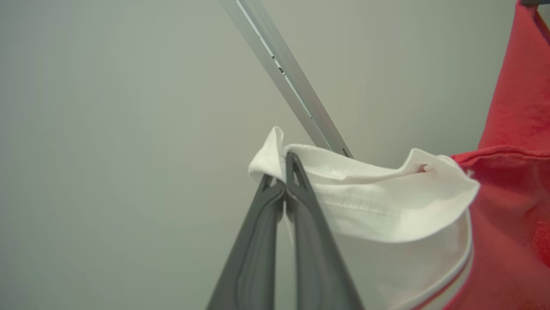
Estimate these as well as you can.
From the viewpoint of this photo, the spot at (159, 247) is 427 millimeters away.
Of the spot at (349, 102) and the spot at (155, 137), the one in front from the camera's view is the spot at (155, 137).
Given the spot at (264, 116) and the spot at (395, 103), the farther one from the lens is the spot at (395, 103).
From the spot at (155, 137) to the spot at (395, 103) it is 617 millimeters.
